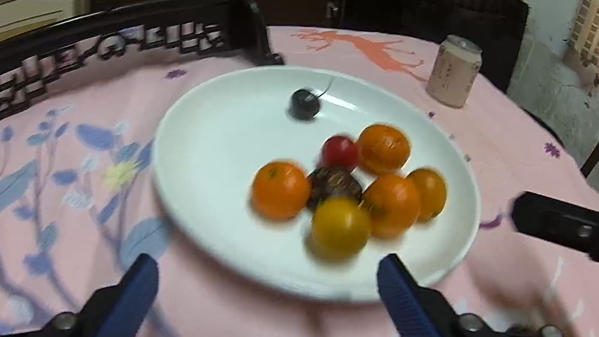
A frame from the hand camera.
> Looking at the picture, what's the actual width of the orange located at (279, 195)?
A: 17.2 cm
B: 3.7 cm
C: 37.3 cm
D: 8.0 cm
B
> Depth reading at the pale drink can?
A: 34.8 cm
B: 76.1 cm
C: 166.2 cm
A
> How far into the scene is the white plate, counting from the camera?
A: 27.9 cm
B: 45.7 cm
A
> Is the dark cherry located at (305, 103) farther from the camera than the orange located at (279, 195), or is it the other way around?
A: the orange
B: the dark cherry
B
